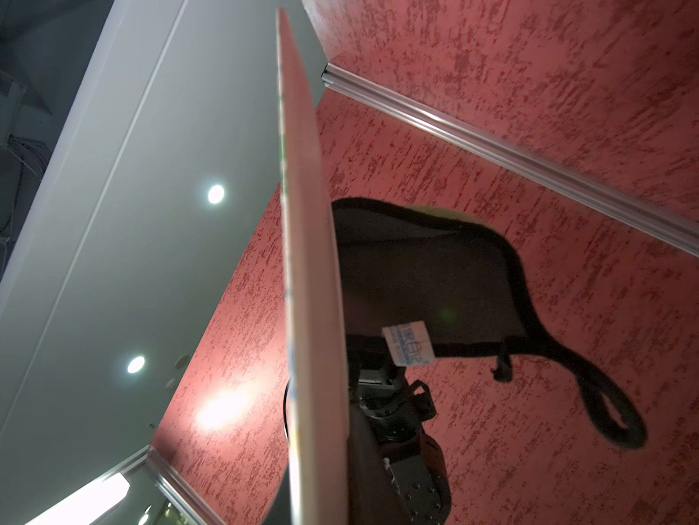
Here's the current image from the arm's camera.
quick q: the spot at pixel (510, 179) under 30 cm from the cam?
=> no
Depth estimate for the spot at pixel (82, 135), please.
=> 122.1 cm
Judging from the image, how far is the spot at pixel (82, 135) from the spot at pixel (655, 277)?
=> 192.8 cm
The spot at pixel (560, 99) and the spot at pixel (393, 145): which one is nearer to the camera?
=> the spot at pixel (560, 99)
